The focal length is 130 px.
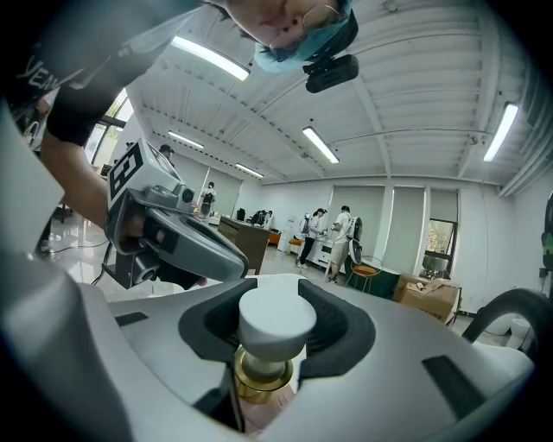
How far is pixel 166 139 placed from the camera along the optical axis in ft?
11.789

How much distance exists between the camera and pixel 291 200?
16.434 feet

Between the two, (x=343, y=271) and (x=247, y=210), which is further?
(x=247, y=210)

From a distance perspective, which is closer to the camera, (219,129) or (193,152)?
(219,129)

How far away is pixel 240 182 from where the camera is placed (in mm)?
5095

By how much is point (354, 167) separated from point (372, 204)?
3.747 ft

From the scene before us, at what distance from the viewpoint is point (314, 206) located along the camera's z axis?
4322 millimetres

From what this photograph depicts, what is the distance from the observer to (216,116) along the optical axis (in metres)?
2.508

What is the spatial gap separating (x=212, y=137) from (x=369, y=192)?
4.991 m

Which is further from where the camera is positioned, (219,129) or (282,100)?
(219,129)

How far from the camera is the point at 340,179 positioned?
381.0 centimetres

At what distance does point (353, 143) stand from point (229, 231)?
3033 millimetres

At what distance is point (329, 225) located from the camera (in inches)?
151.80

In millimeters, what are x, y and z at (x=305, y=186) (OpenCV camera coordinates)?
(1015, -1188, 4668)

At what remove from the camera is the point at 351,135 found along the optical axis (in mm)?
2194

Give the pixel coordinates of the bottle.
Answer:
(275, 324)

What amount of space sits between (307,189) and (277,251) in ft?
8.037

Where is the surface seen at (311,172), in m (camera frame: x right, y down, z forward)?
(1.195, -1.669, 4.410)
